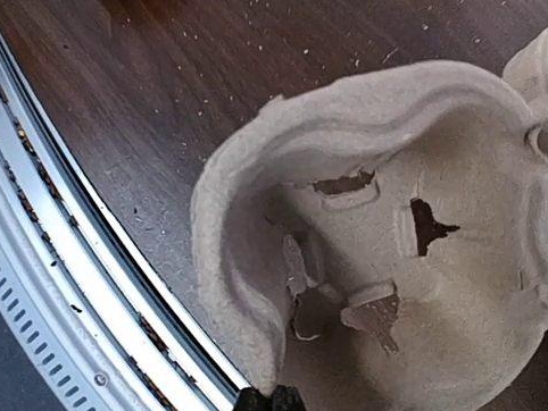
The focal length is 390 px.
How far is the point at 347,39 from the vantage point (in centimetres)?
27.6

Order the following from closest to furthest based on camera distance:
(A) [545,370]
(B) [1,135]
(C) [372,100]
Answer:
(C) [372,100] → (A) [545,370] → (B) [1,135]

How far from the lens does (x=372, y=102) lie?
2.95 inches

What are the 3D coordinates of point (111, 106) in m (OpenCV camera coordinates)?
(-0.128, -0.078, 0.280)

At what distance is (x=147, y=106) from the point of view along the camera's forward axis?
0.915 feet

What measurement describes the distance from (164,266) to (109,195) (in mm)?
68

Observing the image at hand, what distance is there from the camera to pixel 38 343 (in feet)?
0.877

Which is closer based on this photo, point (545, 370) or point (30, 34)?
point (545, 370)

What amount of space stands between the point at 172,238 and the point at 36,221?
12.2 cm

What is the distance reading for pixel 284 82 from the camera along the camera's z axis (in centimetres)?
27.6

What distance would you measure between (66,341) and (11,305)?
0.062 m

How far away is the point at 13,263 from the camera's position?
27.3 centimetres

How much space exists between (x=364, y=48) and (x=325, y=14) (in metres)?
0.042

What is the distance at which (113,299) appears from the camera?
0.269m

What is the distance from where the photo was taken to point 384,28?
10.86 inches

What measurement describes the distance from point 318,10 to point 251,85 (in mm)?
84

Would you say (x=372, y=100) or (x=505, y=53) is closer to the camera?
(x=372, y=100)

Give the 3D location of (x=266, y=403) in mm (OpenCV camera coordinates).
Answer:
(-1, 46, 81)

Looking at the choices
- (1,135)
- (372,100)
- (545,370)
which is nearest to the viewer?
(372,100)

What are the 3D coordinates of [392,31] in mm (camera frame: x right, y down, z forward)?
(95, -138, 275)

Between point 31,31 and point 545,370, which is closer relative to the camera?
point 545,370

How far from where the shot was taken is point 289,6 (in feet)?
0.919

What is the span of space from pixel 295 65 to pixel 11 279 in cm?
29.2
